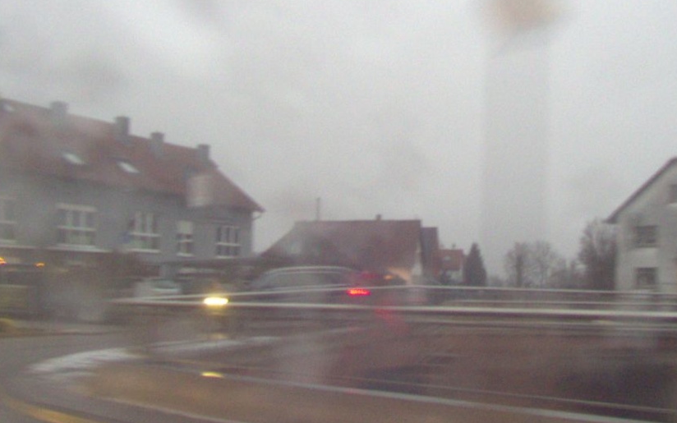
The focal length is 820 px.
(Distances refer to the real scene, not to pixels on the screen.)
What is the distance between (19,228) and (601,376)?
3694 cm

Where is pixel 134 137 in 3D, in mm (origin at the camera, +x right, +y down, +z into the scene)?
(-13385, -4653, 54496)

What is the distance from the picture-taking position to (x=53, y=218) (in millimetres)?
39782

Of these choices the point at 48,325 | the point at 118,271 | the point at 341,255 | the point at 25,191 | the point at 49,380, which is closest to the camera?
the point at 49,380

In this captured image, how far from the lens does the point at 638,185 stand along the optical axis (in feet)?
180

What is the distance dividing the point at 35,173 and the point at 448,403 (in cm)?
2851

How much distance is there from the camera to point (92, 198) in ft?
137

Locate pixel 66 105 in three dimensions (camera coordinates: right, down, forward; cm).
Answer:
(-1480, -555, 4544)

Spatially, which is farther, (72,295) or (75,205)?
(75,205)

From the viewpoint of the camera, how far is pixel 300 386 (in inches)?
474

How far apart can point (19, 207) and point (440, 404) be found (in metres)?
28.2

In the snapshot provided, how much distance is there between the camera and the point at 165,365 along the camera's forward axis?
27.1 ft

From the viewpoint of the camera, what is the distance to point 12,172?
38.2m

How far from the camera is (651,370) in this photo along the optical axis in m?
4.91

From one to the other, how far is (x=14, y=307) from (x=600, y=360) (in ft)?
93.9

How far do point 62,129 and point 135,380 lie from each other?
3925 centimetres

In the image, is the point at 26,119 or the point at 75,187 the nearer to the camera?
the point at 75,187

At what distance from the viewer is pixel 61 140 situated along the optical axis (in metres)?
43.9

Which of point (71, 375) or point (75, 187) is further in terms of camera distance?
point (75, 187)

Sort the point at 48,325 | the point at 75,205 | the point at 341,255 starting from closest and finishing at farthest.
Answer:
the point at 48,325
the point at 75,205
the point at 341,255

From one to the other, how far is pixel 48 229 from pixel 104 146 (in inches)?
328

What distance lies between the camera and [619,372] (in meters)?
5.03

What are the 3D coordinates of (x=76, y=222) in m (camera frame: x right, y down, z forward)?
(-13.14, 0.55, 41.47)
